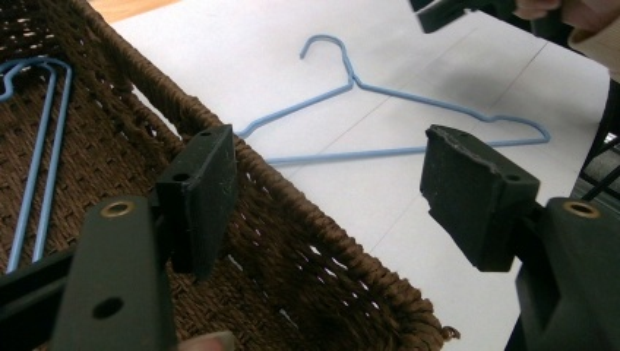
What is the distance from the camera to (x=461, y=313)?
0.226 metres

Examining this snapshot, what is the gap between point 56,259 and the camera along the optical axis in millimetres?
67

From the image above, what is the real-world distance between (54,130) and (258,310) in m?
0.229

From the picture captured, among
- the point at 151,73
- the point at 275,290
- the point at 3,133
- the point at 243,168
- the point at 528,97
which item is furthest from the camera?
the point at 528,97

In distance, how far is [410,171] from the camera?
0.297 metres

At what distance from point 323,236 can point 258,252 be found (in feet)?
0.223

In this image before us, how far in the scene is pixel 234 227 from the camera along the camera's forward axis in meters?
0.184

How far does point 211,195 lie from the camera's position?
0.282 feet

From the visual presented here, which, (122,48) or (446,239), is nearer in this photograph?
(122,48)

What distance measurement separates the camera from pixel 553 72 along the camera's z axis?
1.419ft

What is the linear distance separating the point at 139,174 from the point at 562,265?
0.877 feet

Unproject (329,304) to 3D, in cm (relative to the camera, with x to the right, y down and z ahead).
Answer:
(0.9, 5.9, 14.4)

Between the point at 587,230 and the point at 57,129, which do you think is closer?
the point at 587,230

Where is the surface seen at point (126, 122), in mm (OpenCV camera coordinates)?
(-133, -39, 228)

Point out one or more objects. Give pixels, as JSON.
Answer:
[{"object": "loose hanger", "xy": [395, 110]}]

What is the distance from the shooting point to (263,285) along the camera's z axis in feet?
0.695

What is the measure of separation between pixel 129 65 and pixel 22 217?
5.42 inches

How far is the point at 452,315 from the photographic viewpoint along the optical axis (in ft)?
0.736
